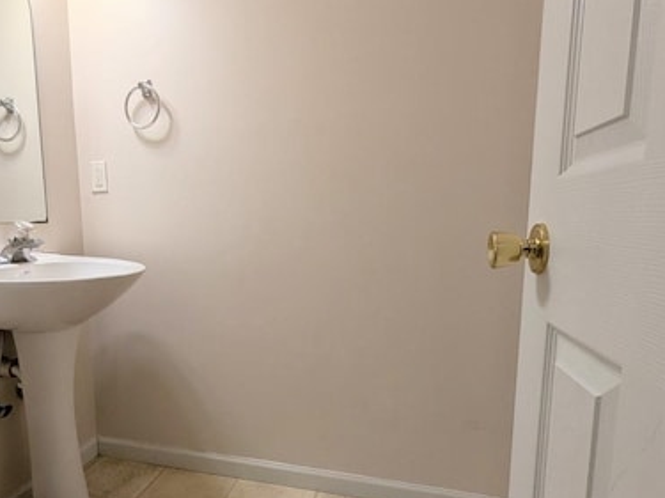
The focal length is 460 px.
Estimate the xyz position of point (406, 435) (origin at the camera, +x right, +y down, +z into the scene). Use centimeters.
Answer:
(23, 62, 155)

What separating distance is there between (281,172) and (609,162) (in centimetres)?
112

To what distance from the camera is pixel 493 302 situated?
149cm

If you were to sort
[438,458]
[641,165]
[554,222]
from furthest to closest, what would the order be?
[438,458] > [554,222] > [641,165]

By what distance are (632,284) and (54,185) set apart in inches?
64.0

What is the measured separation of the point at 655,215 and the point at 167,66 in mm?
1496

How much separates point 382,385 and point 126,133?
125 cm

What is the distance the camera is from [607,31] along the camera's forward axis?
54 centimetres

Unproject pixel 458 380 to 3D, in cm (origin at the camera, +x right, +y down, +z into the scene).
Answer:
(37, 42, 152)

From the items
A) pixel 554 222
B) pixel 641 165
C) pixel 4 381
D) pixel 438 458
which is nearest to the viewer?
pixel 641 165

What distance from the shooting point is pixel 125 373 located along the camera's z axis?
1646 mm

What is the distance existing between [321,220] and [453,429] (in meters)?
0.79

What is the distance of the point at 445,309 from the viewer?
151 centimetres

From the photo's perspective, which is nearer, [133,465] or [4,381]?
[4,381]

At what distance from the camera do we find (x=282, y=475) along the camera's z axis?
1.60 meters

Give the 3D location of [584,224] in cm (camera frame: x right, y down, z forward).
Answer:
(25, -2, 55)

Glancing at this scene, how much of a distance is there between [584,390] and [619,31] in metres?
0.36

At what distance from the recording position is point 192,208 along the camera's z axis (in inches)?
61.3

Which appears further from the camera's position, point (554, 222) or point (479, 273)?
point (479, 273)

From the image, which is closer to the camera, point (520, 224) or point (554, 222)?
point (554, 222)

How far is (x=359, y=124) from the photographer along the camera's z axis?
4.88ft

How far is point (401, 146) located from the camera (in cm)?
148

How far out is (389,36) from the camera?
57.4 inches
